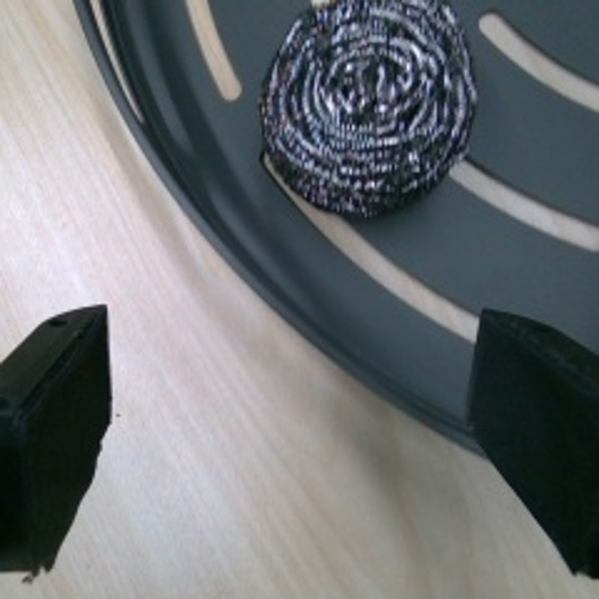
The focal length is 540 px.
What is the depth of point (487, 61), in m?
0.17
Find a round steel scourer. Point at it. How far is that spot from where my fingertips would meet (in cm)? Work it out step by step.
Where the fingertips would meet: pixel (279, 330), depth ≈ 11.2 cm
Round steel scourer: pixel (368, 103), depth ≈ 13.7 cm
Ahead = object depth - fingertip depth = 13.7 - 11.2 = 2.5 cm
Right of the fingertips ≈ 2.5 cm
Down from the fingertips ≈ -5.6 cm
Distance = √(ahead² + right² + down²) = √(2.5² + 2.5² + (-5.6)²) = 6.6 cm
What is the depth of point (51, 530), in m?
0.07
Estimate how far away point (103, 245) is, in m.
0.19
